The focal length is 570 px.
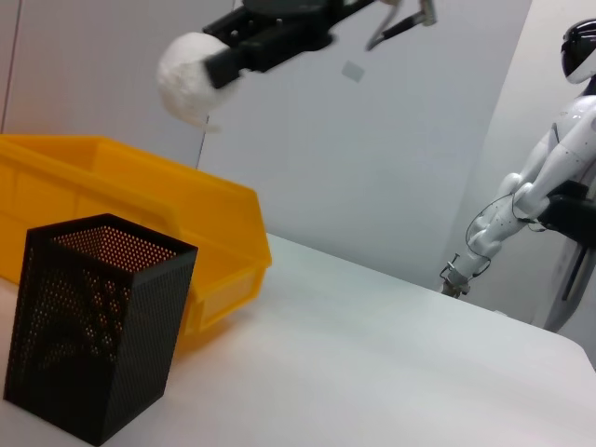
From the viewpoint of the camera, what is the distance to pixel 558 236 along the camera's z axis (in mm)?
2373

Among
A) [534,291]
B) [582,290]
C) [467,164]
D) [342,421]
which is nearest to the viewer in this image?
[342,421]

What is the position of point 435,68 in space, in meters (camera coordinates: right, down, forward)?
(0.196, -0.216, 0.782)

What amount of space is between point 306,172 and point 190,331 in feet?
1.523

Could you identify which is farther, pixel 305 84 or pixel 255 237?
pixel 305 84

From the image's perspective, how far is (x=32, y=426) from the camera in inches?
12.91

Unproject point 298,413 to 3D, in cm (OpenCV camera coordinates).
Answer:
(0.5, 13.6, 41.3)

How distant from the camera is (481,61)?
769 mm

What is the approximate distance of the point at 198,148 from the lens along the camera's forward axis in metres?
0.870

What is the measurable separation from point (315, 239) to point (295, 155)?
0.132 metres

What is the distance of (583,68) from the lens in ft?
6.016

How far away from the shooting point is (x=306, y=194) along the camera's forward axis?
0.853m

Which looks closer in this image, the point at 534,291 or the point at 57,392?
the point at 57,392

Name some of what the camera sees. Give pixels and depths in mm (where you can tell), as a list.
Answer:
- holder (94, 336): 313 mm
- ball (194, 76)

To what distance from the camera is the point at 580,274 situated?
186.1cm

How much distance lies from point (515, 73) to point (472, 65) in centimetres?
171.3

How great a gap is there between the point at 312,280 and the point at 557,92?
6.507 ft

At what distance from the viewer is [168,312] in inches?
13.84
